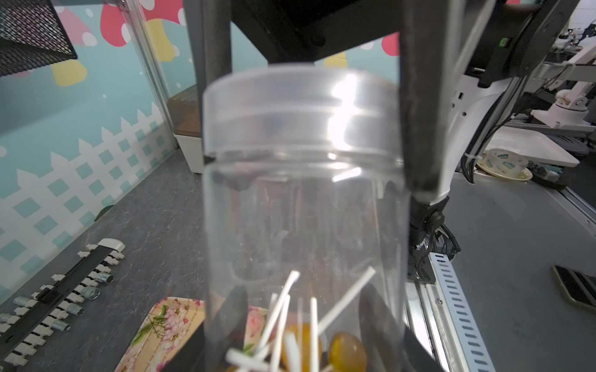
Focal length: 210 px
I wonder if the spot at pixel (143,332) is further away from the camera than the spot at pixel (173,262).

no

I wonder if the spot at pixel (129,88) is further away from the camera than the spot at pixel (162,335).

yes

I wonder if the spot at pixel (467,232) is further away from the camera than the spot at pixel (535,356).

yes

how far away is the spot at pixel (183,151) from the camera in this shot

608 mm

